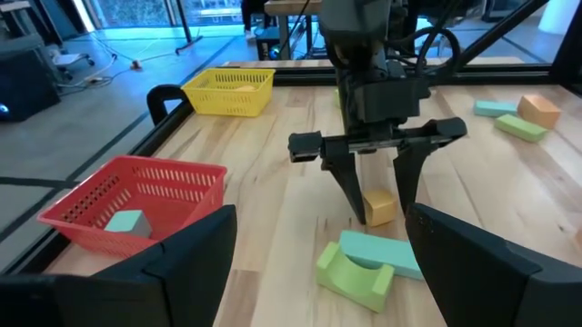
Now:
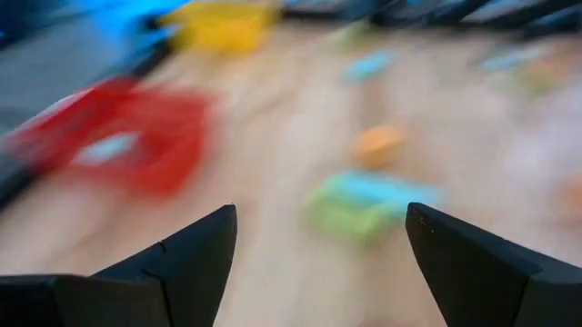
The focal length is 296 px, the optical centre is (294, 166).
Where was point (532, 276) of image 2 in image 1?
on the gripper
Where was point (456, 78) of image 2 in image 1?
hidden
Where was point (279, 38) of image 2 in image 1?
[281, 101]
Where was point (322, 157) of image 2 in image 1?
[325, 215]
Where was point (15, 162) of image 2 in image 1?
[44, 235]
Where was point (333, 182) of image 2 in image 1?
[336, 240]
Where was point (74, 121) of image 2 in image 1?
[97, 194]
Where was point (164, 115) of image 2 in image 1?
[178, 184]
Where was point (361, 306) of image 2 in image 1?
out of view
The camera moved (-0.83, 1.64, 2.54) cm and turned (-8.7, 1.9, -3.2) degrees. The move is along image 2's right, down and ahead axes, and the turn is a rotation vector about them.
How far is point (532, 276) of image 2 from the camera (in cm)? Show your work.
Match in image 1: it moves with the camera, so can't triangulate
Depth by eye ≈ 5.7 cm
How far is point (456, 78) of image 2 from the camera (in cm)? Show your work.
Match in image 1: hidden, so can't triangulate
Depth by eye ≈ 46.0 cm
